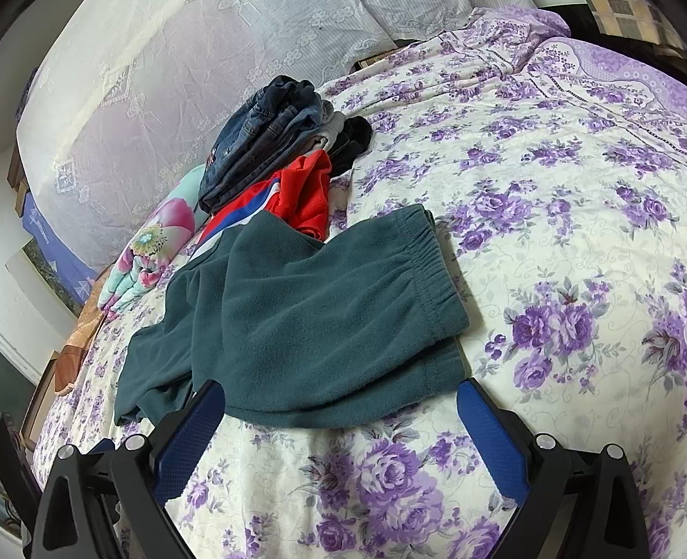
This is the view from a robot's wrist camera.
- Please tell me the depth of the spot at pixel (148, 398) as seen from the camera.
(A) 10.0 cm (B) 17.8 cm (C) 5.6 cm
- (B) 17.8 cm
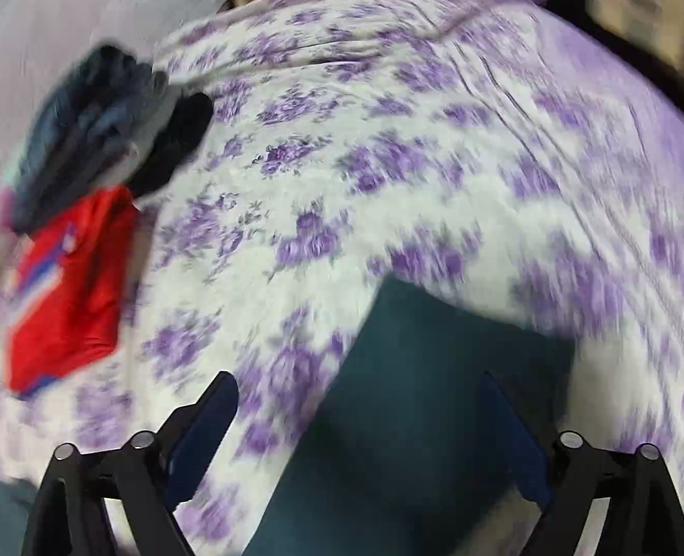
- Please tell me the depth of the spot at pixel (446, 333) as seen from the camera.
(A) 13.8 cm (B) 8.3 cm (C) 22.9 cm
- (A) 13.8 cm
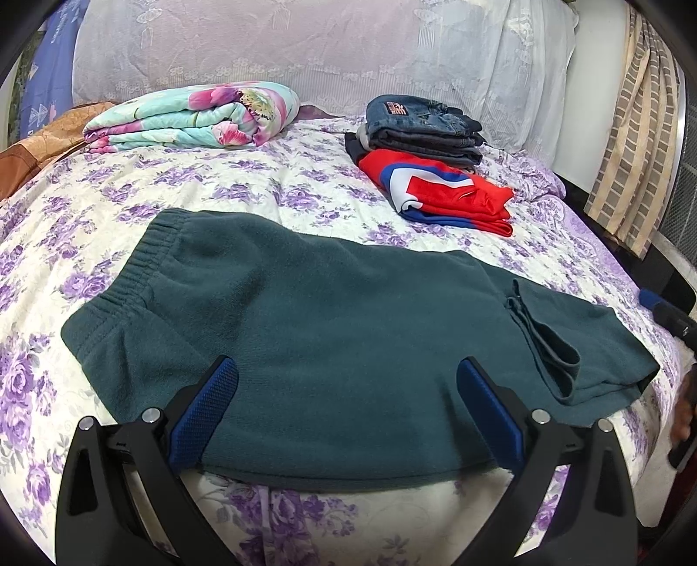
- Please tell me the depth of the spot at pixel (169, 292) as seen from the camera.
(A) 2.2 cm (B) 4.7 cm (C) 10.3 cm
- (C) 10.3 cm
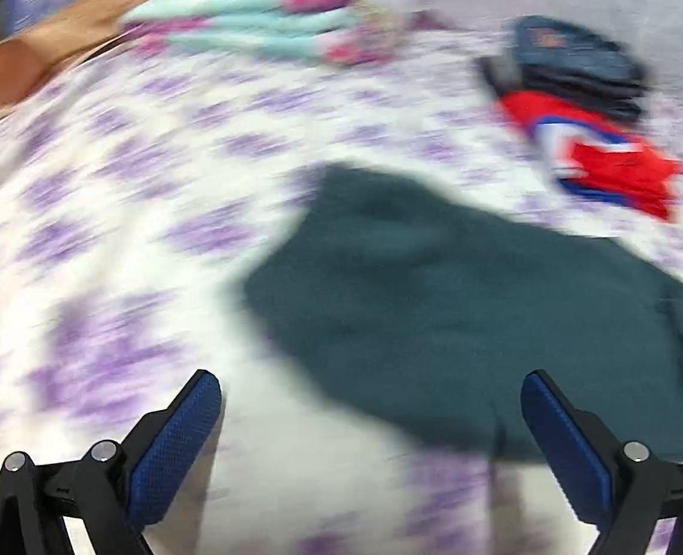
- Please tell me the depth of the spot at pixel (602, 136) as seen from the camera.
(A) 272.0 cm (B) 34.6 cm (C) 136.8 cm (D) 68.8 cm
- (B) 34.6 cm
